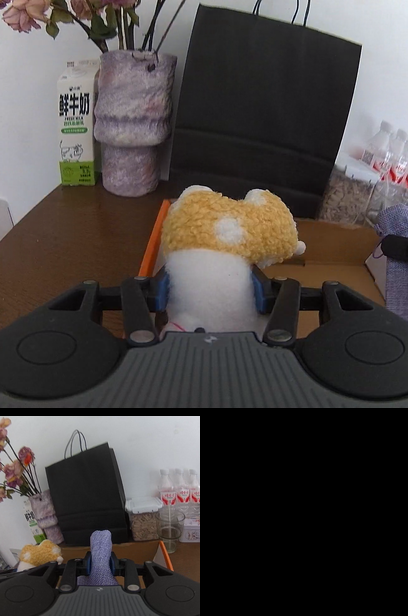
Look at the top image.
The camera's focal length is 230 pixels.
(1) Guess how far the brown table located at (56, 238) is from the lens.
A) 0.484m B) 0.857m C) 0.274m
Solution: C
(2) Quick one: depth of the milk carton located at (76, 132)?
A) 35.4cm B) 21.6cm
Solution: A
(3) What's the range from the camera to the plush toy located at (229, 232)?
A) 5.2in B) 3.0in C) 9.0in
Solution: A
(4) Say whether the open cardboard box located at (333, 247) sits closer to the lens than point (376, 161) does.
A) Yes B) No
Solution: A
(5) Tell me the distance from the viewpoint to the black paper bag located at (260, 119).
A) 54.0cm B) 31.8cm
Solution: B
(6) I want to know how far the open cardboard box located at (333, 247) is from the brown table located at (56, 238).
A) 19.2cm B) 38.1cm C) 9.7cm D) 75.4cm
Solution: B
